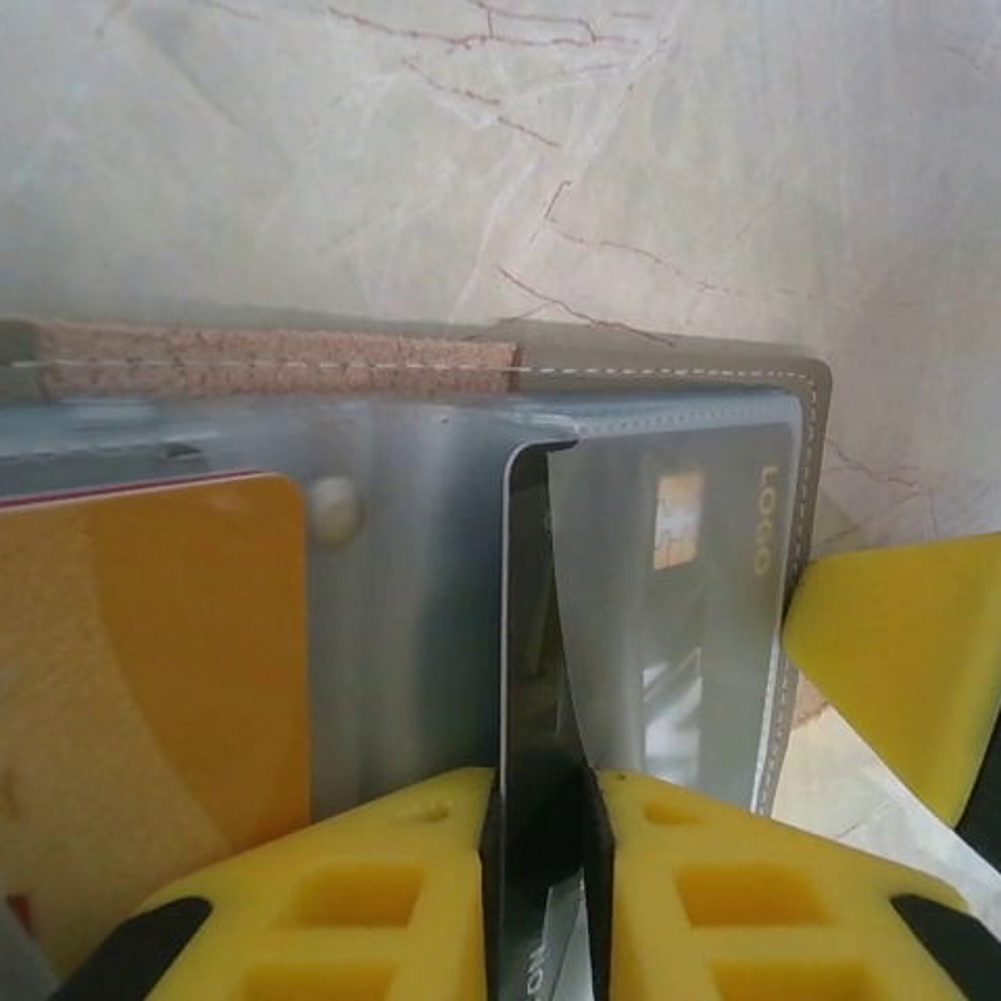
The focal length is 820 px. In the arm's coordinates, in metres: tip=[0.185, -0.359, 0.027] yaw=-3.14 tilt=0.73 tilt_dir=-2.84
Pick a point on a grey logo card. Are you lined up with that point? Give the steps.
Grey logo card: pixel (691, 605)
Going straight down, the gripper lands at: (549, 812)
Error right in the image: about 0.023 m
Error up in the image: about 0.020 m
Image right, in the arm's axes = (cos(yaw), sin(yaw)) = (cos(-3.14), sin(-3.14)) = (-1.000, -0.002)
Image up, in the arm's axes = (-sin(yaw), cos(yaw)) = (0.002, -1.000)
Move = error right * image right + error up * image up = 0.023 * (-1.000, -0.002) + 0.020 * (0.002, -1.000) = (-0.023, -0.020) m
New position = tip + move = (0.185, -0.359) + (-0.023, -0.020) = (0.162, -0.379) m
Length of the move = sqrt((-0.023)^2 + (-0.020)^2) = 0.030 m
Lined up (within 0.02 m)? 0.030 >= 0.02, so no
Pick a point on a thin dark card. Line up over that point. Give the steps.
Thin dark card: pixel (532, 626)
Going straight down, the gripper lands at: (549, 812)
Error right in the image: about -0.005 m
Error up in the image: about 0.026 m
Image right, in the arm's axes = (cos(yaw), sin(yaw)) = (cos(-3.14), sin(-3.14)) = (-1.000, -0.002)
Image up, in the arm's axes = (-sin(yaw), cos(yaw)) = (0.002, -1.000)
Move = error right * image right + error up * image up = -0.005 * (-1.000, -0.002) + 0.026 * (0.002, -1.000) = (0.005, -0.026) m
New position = tip + move = (0.185, -0.359) + (0.005, -0.026) = (0.190, -0.385) m
Length of the move = sqrt(0.005^2 + (-0.026)^2) = 0.026 m
Lined up to begin with (within 0.02 m)? 0.026 >= 0.02, so no
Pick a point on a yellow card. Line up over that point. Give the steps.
Yellow card: pixel (96, 668)
Going straight down, the gripper lands at: (549, 812)
Error right in the image: about -0.043 m
Error up in the image: about 0.032 m
Image right, in the arm's axes = (cos(yaw), sin(yaw)) = (cos(-3.14), sin(-3.14)) = (-1.000, -0.002)
Image up, in the arm's axes = (-sin(yaw), cos(yaw)) = (0.002, -1.000)
Move = error right * image right + error up * image up = -0.043 * (-1.000, -0.002) + 0.032 * (0.002, -1.000) = (0.043, -0.032) m
New position = tip + move = (0.185, -0.359) + (0.043, -0.032) = (0.228, -0.391) m
Length of the move = sqrt(0.043^2 + (-0.032)^2) = 0.054 m
Lined up to begin with (within 0.02 m)? 0.054 >= 0.02, so no
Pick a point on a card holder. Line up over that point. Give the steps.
Card holder: pixel (263, 355)
Going straight down, the gripper lands at: (549, 812)
Error right in the image: about -0.024 m
Error up in the image: about 0.052 m
Image right, in the arm's axes = (cos(yaw), sin(yaw)) = (cos(-3.14), sin(-3.14)) = (-1.000, -0.002)
Image up, in the arm's axes = (-sin(yaw), cos(yaw)) = (0.002, -1.000)
Move = error right * image right + error up * image up = -0.024 * (-1.000, -0.002) + 0.052 * (0.002, -1.000) = (0.024, -0.052) m
New position = tip + move = (0.185, -0.359) + (0.024, -0.052) = (0.209, -0.411) m
Length of the move = sqrt(0.024^2 + (-0.052)^2) = 0.057 m
Lined up to begin with (within 0.02 m)? 0.057 >= 0.02, so no
